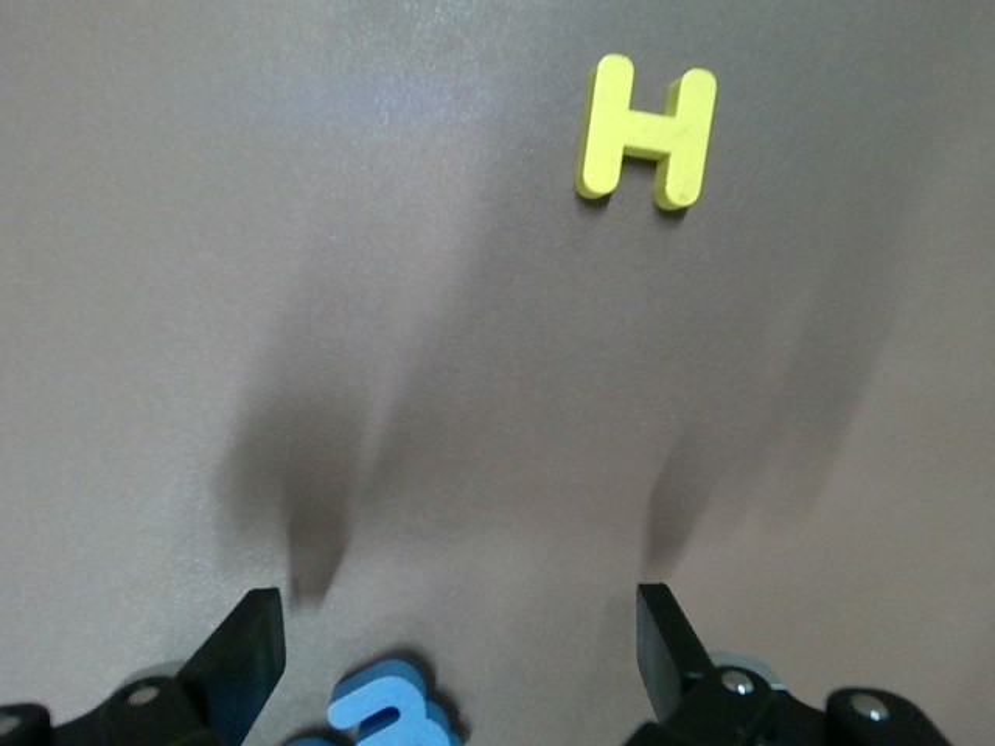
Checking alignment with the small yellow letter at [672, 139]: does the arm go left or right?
Right.
